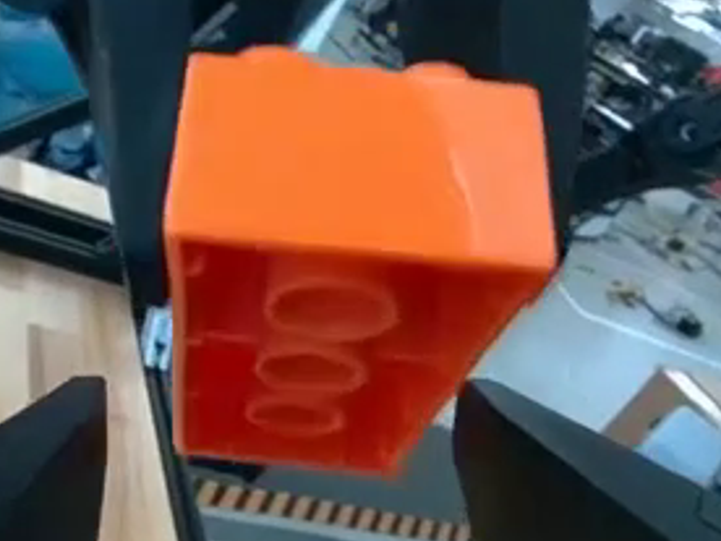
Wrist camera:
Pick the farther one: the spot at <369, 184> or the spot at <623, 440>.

The spot at <623, 440>

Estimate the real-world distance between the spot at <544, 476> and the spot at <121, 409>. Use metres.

0.55 metres

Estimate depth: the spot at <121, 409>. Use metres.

0.60 metres

